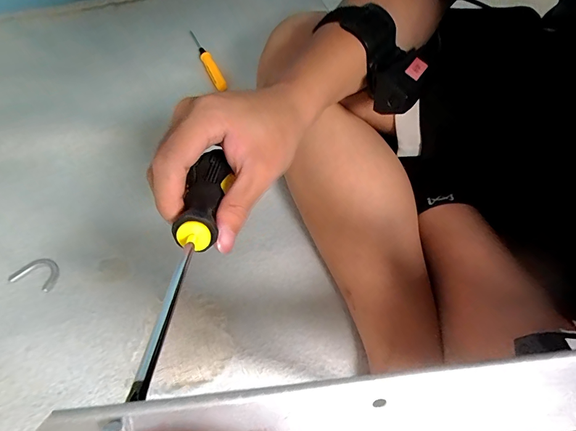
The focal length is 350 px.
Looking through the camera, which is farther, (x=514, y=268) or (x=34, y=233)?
(x=34, y=233)

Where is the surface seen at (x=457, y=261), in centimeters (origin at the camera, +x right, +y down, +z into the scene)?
(15.5, 4.2, 31.9)

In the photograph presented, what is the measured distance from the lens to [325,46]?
10.85 inches

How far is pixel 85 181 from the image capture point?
0.419 metres

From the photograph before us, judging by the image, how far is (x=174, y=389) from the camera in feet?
1.023

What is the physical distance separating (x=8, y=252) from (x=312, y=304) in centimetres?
33.3

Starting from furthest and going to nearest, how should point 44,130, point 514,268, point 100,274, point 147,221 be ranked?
point 44,130 > point 147,221 > point 100,274 > point 514,268

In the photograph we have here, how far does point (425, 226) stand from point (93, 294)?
0.342 m

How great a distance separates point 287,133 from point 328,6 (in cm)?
46.8

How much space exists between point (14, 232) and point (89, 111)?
0.578ft

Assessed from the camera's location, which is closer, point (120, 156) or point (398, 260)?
point (398, 260)

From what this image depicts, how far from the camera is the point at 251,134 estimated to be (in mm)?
206

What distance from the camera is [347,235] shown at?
0.318 metres

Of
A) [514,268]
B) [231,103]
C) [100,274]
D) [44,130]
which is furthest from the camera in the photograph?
[44,130]

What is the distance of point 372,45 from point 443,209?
17.4cm

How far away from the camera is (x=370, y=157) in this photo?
1.082ft

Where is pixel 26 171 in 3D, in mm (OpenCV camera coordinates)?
(-315, -53, 420)

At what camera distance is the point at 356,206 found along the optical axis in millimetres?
318

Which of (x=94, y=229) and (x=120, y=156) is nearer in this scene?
(x=94, y=229)

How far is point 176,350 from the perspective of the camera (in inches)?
12.91

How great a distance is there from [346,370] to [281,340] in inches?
2.62

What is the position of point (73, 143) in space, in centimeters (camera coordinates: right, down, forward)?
(-27.0, -9.0, 43.9)

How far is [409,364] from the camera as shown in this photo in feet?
0.941
